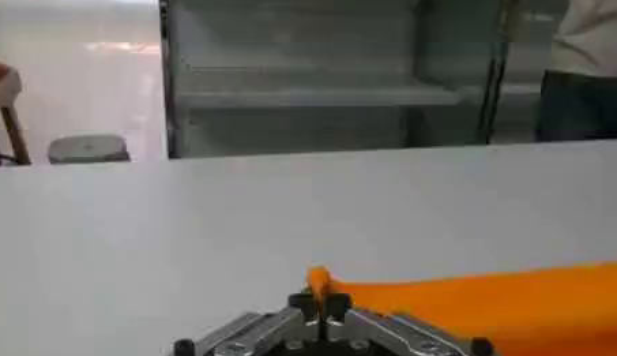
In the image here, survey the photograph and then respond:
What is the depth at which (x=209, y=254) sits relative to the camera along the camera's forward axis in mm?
376

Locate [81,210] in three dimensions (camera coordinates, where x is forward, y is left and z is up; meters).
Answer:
(0.435, 0.226, -0.032)

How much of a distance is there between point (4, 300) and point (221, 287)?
0.496 feet

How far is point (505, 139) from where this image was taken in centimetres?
149.9

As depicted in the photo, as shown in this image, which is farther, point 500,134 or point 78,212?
point 500,134

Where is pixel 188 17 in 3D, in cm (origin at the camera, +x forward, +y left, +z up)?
(150.0, 40.3, 53.7)

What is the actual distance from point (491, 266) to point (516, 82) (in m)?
1.214

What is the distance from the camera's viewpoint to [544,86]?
4.441 ft

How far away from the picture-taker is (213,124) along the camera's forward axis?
5.328 feet

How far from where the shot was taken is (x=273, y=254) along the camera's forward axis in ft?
1.254

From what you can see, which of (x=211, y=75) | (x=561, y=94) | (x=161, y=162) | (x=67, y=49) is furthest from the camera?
(x=67, y=49)

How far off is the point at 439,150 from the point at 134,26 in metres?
1.368

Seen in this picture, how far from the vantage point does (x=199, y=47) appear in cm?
154.3

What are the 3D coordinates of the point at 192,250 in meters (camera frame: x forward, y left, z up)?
(0.381, 0.100, -0.062)

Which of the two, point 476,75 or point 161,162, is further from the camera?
point 476,75

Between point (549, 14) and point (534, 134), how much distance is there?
0.366 meters

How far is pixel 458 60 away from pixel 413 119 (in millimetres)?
335

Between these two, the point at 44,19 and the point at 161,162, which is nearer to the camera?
the point at 161,162

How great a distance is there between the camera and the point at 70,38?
161.1cm

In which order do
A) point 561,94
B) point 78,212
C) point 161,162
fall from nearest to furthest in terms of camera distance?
point 78,212
point 161,162
point 561,94

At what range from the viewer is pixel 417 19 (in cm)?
171.0

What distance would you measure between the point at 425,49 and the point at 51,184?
1508mm

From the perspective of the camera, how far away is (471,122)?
148.0cm
